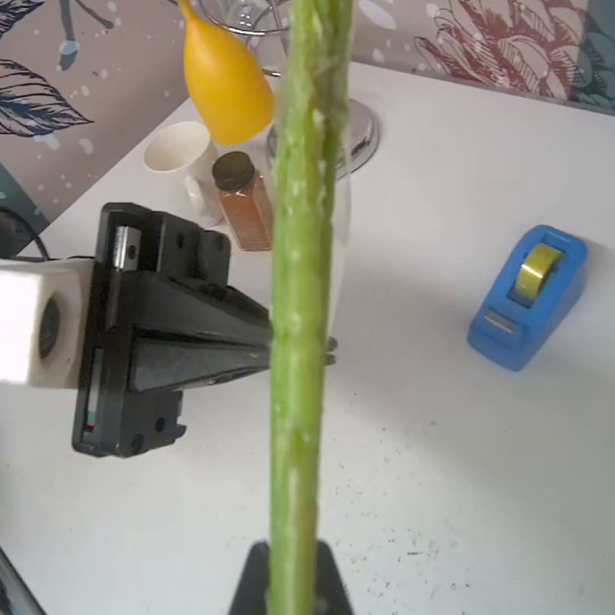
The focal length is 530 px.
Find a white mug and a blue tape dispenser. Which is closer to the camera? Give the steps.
White mug: pixel (191, 193), depth: about 57.4 cm
Blue tape dispenser: pixel (536, 291), depth: about 44.1 cm
Compare the depths: 44.1 < 57.4
Answer: blue tape dispenser
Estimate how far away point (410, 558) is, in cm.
38.8
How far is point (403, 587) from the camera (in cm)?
37.8
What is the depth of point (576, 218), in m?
0.531
